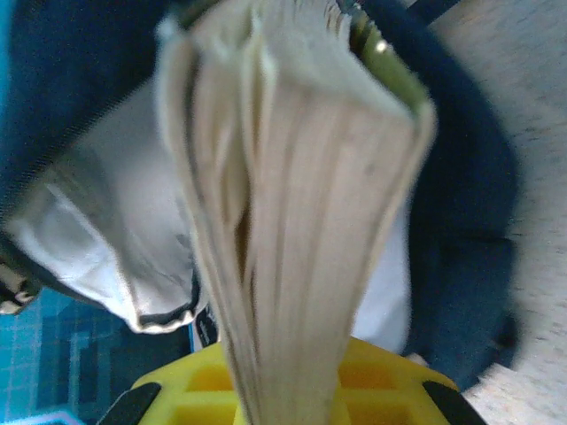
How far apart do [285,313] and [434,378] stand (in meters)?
0.032

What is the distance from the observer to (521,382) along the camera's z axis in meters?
0.190

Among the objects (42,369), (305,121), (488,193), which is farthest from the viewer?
(42,369)

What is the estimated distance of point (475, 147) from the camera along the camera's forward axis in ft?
0.717

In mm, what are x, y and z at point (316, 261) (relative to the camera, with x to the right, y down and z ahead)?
(5, 7, 56)

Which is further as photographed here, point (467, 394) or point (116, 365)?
point (116, 365)

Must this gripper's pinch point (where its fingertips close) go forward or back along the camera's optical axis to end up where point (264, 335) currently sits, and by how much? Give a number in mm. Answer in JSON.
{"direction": "back", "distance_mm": 37}

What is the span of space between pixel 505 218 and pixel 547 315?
5.6 cm

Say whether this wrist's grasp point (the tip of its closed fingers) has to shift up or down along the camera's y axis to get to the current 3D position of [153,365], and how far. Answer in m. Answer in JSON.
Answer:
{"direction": "down", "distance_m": 0.308}

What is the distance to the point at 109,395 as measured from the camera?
73.0 centimetres

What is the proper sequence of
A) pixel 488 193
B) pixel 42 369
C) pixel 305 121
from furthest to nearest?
pixel 42 369, pixel 488 193, pixel 305 121

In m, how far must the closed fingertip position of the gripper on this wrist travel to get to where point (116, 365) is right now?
0.816

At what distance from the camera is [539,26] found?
18.8 cm

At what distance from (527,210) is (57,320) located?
0.862m

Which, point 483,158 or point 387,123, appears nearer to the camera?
point 387,123

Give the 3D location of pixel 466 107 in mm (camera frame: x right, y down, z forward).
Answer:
(116, -70, 220)

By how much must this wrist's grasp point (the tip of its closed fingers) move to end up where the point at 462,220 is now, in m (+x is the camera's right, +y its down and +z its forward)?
(0.113, -0.031, 0.129)

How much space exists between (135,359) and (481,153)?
812 millimetres

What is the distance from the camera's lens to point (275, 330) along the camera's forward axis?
0.183 feet

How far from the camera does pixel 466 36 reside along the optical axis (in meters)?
0.225

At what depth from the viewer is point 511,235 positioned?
0.198 meters

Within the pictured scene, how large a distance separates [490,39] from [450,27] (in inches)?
1.33

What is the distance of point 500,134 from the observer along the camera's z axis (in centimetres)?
20.4

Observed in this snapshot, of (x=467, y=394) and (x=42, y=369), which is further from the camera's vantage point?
(x=42, y=369)

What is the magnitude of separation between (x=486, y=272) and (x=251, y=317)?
0.641 ft

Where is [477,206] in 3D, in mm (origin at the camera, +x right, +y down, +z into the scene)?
(120, -6, 216)

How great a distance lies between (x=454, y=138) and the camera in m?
0.228
